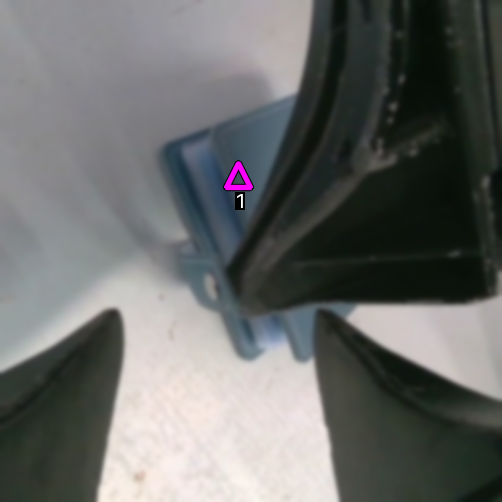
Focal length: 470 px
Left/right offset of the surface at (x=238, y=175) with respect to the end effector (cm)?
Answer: Close to 0.8 centimetres to the right.
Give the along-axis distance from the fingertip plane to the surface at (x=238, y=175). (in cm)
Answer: Approximately 5.7 centimetres.
